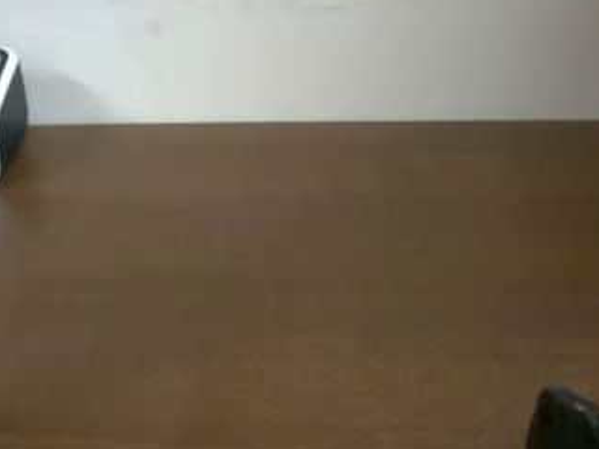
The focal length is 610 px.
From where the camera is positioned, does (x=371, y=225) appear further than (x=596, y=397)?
Yes

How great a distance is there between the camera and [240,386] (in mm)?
326

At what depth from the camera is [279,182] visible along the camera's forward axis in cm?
52.1

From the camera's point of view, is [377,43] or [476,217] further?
[377,43]

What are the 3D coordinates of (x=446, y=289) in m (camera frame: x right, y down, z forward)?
(0.093, 0.041, 0.408)

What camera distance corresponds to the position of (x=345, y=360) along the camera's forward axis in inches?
13.67

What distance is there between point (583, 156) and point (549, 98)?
0.09 m

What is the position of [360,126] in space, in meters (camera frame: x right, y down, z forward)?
(0.061, -0.101, 0.630)

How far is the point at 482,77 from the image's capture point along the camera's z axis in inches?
24.70

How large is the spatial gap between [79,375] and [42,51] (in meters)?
0.38

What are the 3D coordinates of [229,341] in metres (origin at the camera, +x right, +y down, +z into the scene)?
(-0.042, 0.068, 0.355)

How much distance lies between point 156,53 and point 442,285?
0.36 metres

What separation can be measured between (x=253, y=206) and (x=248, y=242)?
5.2 centimetres

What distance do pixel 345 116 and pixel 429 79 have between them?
0.298ft

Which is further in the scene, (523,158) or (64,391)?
(523,158)

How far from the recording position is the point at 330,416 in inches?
12.34

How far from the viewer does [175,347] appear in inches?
13.67

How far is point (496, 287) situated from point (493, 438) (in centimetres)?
12.4

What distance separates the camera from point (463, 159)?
0.57m

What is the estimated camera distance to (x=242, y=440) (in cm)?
29.7

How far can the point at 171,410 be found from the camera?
0.31m

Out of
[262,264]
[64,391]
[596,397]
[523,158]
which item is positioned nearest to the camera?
[64,391]

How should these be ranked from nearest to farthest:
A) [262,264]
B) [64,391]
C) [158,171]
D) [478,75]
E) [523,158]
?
[64,391] → [262,264] → [158,171] → [523,158] → [478,75]
